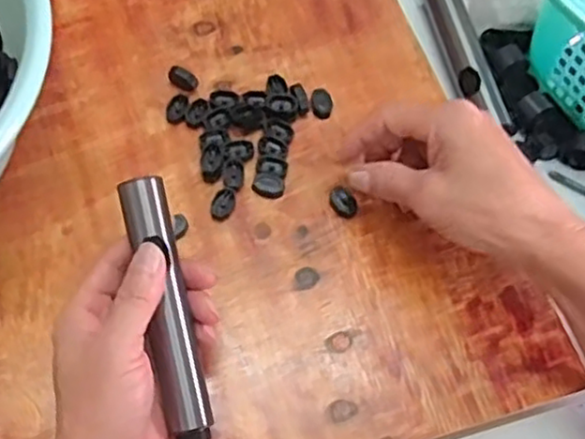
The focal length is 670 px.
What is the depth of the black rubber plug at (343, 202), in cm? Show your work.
Opposite edges: (343, 187), (344, 218)
Physical span ≈ 2.1 cm
Span in pixels = sqrt((344 - 343)^2 + (218 - 187)^2) = 31 px
Distance = focal length * physical span / span in pixels = 670 * 2.1 / 31 = 45.4 cm
